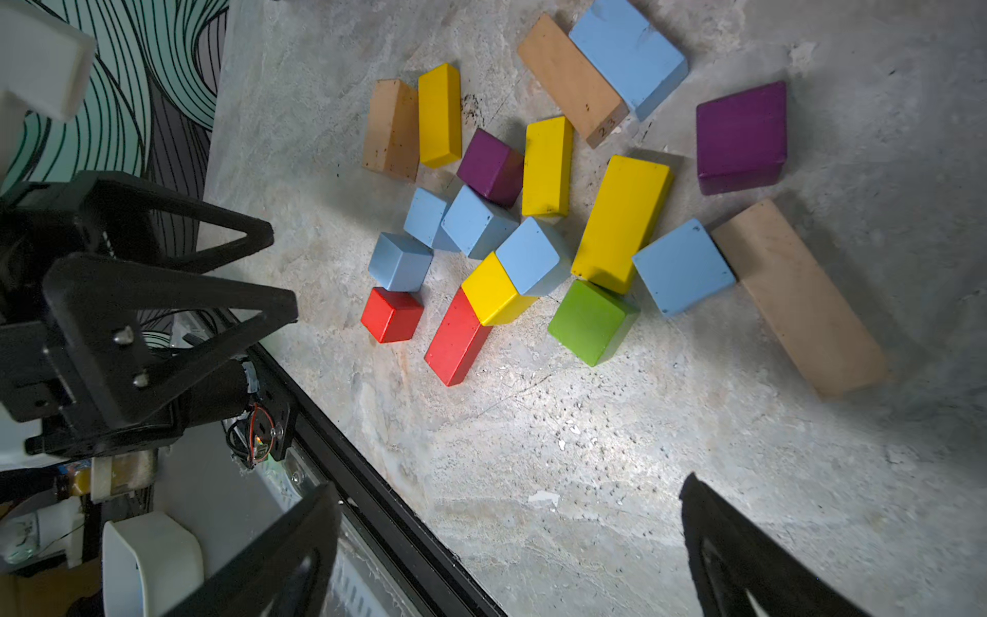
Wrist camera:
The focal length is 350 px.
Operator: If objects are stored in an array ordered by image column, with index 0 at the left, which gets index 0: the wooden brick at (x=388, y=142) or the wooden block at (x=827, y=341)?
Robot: The wooden brick
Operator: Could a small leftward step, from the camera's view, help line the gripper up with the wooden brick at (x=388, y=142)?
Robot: Yes
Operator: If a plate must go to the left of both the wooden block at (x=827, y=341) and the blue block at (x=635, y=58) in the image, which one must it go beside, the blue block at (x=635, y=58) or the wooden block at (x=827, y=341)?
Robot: The blue block
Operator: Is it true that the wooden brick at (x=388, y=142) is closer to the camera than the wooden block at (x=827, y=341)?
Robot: No
